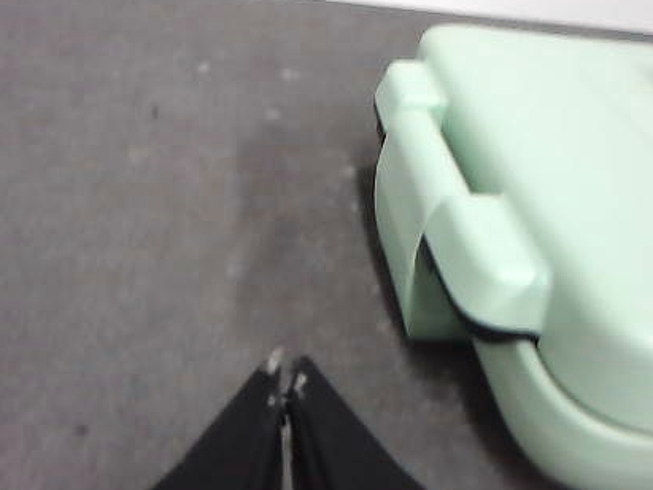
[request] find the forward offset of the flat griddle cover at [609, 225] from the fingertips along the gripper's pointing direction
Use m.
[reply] 0.115 m
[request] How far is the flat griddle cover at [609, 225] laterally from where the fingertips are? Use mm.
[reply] 104 mm to the right
